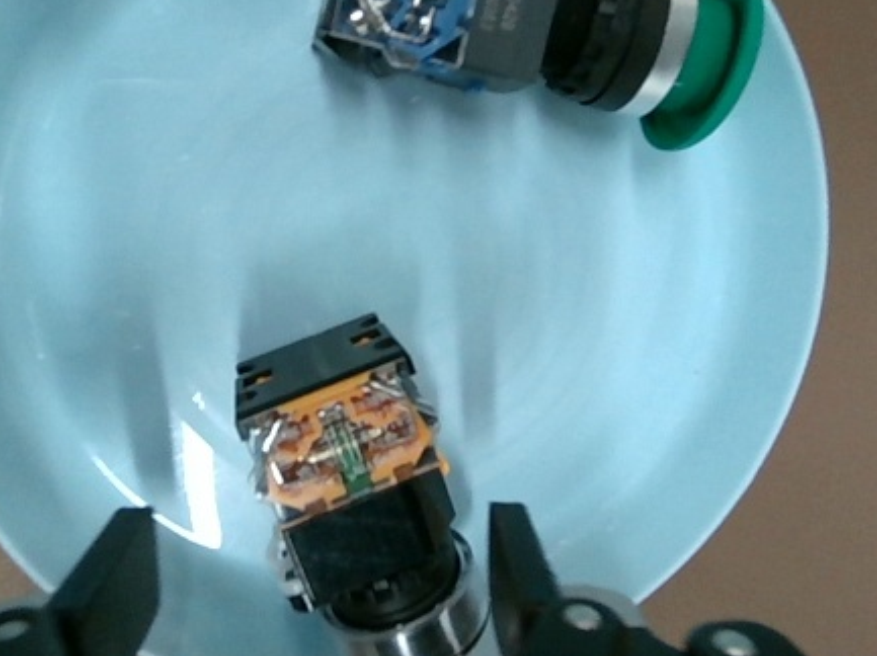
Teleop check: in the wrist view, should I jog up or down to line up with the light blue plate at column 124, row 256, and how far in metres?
0.059 m up
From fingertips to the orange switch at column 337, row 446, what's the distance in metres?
0.027 m
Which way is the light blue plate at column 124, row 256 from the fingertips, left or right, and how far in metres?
0.040 m to the left
